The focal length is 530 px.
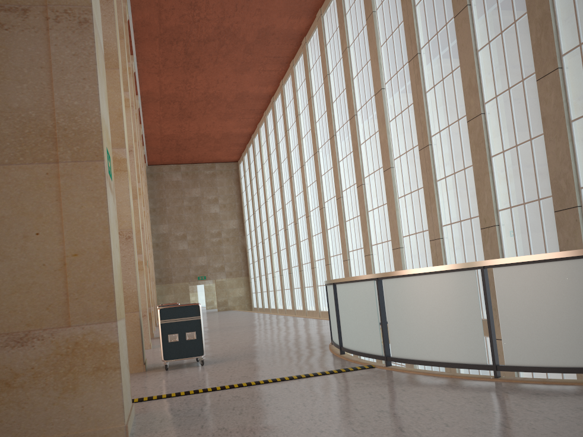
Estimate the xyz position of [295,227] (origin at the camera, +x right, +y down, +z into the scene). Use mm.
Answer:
(289, 698, 39149)

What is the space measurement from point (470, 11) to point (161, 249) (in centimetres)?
4806

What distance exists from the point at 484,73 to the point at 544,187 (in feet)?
14.3

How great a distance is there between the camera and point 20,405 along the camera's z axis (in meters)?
6.15

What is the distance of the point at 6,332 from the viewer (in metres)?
6.27

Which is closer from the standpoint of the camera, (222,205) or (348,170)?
(348,170)

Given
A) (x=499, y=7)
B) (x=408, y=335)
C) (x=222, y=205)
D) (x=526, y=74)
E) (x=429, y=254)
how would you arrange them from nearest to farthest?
(x=408, y=335) < (x=526, y=74) < (x=499, y=7) < (x=429, y=254) < (x=222, y=205)

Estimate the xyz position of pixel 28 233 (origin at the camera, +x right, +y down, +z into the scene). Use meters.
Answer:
(-3.25, 0.18, 6.51)

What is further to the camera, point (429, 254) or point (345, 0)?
point (345, 0)

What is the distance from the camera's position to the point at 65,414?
6.24 m

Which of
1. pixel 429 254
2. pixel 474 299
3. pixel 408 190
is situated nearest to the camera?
pixel 474 299

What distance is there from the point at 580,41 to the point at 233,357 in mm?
11617

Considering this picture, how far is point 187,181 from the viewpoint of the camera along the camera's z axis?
61287 millimetres

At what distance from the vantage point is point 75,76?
6916mm

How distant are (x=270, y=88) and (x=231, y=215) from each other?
23174 mm

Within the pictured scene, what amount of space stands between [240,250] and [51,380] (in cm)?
5532

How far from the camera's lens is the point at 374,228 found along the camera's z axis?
82.7 ft

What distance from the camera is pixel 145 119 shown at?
45464mm

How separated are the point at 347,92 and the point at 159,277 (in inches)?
1513

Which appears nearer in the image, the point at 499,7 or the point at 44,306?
the point at 44,306

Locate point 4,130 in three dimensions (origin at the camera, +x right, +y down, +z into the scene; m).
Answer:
(-3.57, -1.09, 6.63)

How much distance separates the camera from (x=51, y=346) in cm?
633

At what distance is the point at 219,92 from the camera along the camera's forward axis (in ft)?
136
